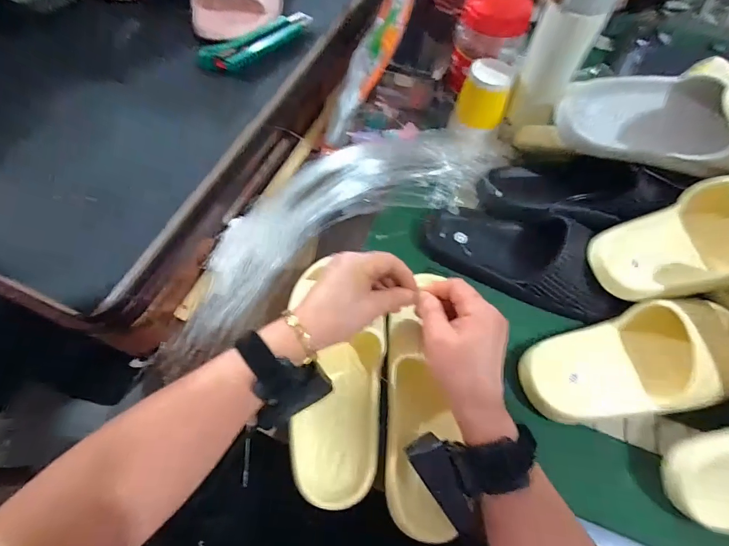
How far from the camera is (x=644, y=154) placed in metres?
0.42

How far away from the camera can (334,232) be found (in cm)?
48.1

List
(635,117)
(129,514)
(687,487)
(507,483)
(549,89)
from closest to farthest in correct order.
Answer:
(129,514) < (507,483) < (687,487) < (635,117) < (549,89)

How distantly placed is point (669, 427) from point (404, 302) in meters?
0.31

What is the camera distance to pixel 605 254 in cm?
40.6

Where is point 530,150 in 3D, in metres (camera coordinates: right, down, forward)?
(0.221, -0.163, 0.509)

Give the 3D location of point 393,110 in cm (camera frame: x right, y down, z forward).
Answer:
(4.4, -24.4, 57.1)

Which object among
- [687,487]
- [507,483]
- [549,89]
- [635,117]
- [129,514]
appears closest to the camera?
[129,514]

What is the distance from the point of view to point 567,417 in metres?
0.38

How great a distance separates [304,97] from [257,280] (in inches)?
10.29

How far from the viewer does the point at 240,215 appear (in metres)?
0.46

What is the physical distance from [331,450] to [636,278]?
34.9cm

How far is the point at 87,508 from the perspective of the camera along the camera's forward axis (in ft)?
0.78

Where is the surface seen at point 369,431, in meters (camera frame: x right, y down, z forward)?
(0.005, 0.149, 0.359)

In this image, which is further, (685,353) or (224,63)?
(224,63)

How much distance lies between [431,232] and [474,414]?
0.23m

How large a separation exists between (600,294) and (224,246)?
1.367 feet

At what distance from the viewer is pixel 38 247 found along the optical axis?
489 mm

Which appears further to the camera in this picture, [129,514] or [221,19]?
[221,19]

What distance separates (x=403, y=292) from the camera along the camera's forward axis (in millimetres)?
354

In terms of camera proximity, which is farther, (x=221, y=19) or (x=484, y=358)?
(x=221, y=19)

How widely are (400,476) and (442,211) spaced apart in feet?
0.98

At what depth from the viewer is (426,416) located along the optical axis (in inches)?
14.33
